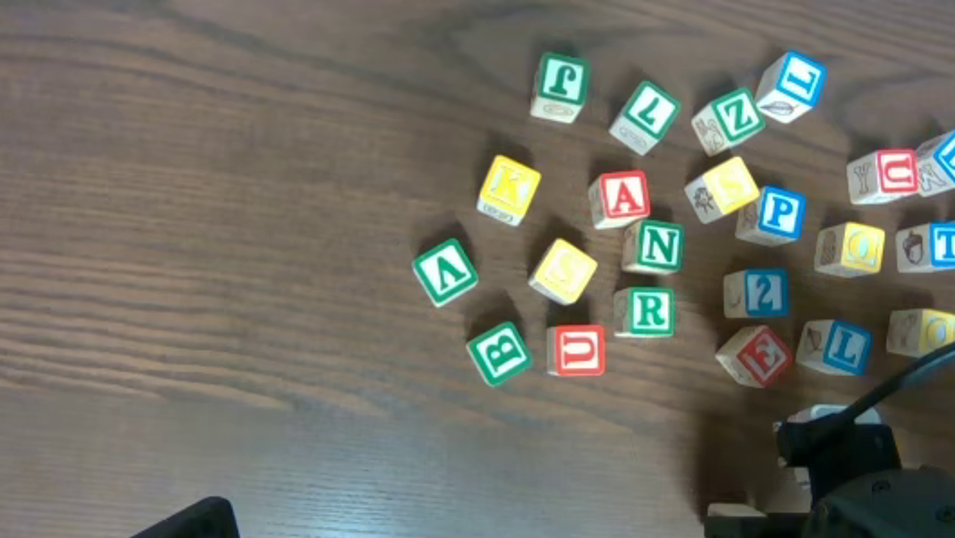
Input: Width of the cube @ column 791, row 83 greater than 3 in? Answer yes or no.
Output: No
